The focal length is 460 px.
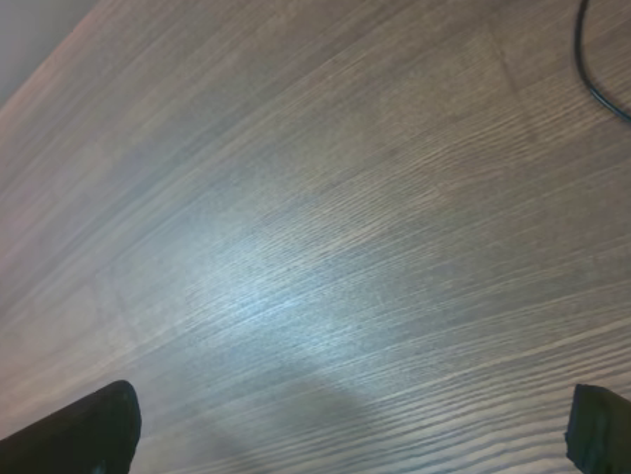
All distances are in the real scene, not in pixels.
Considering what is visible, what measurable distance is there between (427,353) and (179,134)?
1.062 ft

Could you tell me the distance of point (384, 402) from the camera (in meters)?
0.356

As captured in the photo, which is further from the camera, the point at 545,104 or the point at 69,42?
the point at 69,42

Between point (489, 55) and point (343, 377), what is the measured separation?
27.3 centimetres

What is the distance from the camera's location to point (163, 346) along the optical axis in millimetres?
485

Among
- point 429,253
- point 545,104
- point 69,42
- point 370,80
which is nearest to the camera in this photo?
point 545,104

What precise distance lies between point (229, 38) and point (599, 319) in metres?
0.394

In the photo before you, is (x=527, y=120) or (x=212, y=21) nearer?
(x=527, y=120)

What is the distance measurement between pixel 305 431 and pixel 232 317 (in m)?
0.123

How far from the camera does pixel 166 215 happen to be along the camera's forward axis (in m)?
0.484

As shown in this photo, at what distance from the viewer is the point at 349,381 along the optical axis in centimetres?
37.2

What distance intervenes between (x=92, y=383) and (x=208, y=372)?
18.2 centimetres

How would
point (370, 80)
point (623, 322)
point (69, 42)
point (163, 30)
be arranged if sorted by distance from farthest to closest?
point (69, 42) → point (163, 30) → point (370, 80) → point (623, 322)

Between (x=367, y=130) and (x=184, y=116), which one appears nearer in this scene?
(x=367, y=130)

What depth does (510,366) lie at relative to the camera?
306 millimetres

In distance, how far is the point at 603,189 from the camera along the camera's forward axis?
0.908 ft

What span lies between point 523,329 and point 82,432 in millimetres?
289

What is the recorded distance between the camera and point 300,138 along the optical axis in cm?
40.0

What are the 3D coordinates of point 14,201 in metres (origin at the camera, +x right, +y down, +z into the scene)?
(-0.389, -0.046, 0.630)

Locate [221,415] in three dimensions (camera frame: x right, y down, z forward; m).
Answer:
(-0.089, 0.171, 0.444)

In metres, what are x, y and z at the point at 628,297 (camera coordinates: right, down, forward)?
(0.199, 0.038, 0.269)

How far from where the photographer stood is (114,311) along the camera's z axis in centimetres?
52.5

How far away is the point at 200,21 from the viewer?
46.2 cm
